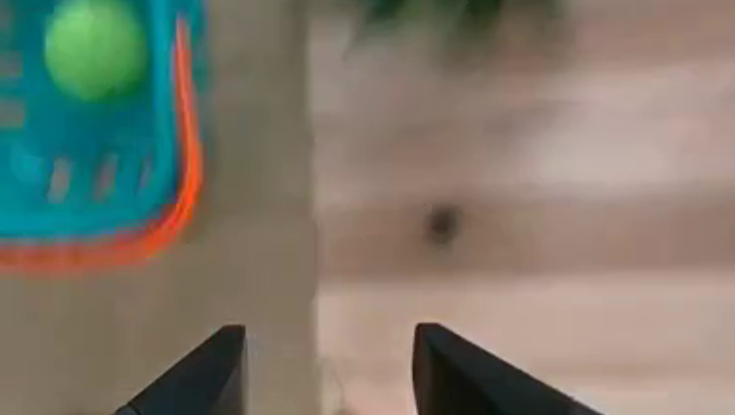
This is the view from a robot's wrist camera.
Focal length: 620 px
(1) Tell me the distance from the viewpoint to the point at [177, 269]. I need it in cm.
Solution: I'd say 33.5 centimeters.
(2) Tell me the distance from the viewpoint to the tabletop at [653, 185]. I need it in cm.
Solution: I'd say 32.0 centimeters.
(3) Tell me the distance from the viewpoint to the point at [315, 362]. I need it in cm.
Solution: I'd say 33.5 centimeters.
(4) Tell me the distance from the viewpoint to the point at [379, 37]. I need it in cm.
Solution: I'd say 31.3 centimeters.
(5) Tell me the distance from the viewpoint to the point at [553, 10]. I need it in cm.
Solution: I'd say 30.9 centimeters.
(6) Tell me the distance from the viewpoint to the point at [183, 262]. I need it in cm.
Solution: I'd say 33.5 centimeters.
